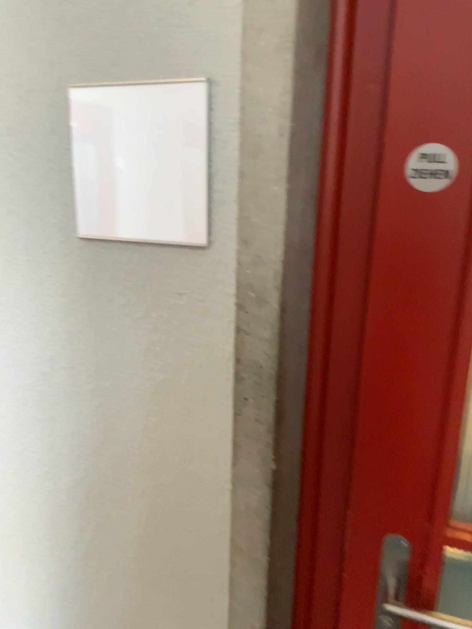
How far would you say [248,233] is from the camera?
0.67 m

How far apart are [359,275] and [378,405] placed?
0.62ft

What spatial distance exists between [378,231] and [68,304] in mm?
486

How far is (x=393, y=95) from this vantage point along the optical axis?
64cm

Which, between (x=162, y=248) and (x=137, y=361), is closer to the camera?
(x=162, y=248)

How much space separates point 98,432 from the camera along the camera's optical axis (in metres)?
0.87

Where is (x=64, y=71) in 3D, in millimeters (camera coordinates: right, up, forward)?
(-242, 335, 738)

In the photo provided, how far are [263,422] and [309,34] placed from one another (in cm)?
50

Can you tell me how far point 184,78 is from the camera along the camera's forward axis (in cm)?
68

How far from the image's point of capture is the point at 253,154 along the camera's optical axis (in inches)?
25.2

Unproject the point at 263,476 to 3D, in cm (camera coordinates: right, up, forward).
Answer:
(4, -24, 74)

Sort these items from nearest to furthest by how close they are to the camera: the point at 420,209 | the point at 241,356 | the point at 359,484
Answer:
the point at 420,209
the point at 241,356
the point at 359,484

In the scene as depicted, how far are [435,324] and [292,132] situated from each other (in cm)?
31

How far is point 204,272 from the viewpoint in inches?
28.8

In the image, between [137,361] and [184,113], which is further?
[137,361]

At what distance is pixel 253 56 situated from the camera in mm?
625

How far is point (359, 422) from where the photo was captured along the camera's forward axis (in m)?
0.78

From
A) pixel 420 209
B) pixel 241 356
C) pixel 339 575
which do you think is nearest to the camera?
pixel 420 209

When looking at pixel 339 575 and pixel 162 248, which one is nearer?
pixel 162 248

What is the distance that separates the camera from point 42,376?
883 millimetres

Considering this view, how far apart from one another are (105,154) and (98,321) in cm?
25

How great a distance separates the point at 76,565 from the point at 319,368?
60 cm

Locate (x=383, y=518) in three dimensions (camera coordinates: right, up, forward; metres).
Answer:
(0.22, -0.32, 0.78)
